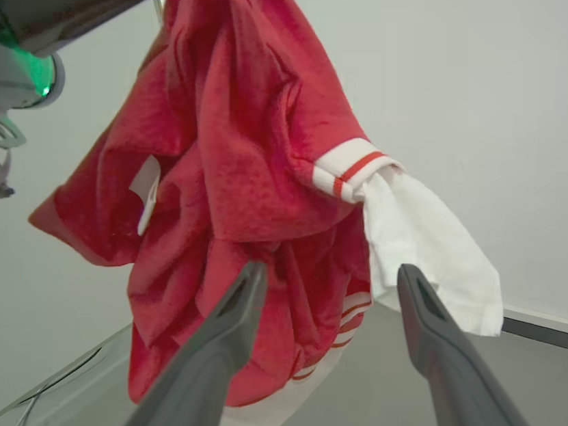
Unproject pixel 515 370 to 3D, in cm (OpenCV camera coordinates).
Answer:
(44.3, 30.2, 55.0)

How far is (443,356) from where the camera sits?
6.7 centimetres

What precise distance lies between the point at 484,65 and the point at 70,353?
0.93 meters

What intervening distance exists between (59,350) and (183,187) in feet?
2.37

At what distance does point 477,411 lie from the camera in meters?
0.05

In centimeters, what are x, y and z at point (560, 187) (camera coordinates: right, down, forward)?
(46.0, -4.8, 49.8)

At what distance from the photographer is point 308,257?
0.17 meters

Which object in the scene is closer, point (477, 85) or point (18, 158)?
point (477, 85)

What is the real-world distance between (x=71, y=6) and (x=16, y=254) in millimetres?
648

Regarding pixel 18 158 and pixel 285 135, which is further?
pixel 18 158

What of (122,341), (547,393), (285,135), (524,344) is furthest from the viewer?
(122,341)

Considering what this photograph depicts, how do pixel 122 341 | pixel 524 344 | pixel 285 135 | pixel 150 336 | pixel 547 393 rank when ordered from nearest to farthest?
pixel 285 135
pixel 150 336
pixel 547 393
pixel 524 344
pixel 122 341

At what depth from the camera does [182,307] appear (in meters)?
0.16

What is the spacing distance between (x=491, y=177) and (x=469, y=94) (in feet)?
0.49

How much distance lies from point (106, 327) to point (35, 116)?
425 mm

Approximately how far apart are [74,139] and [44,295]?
29.6 centimetres

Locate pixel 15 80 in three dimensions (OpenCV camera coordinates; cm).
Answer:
(-9.5, -4.7, 13.5)

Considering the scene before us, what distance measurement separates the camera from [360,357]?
69.5 cm

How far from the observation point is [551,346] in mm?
576

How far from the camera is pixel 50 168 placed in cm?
67.0

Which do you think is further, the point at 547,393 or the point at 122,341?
the point at 122,341

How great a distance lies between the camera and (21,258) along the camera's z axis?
2.085ft

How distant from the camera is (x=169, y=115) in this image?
0.459ft
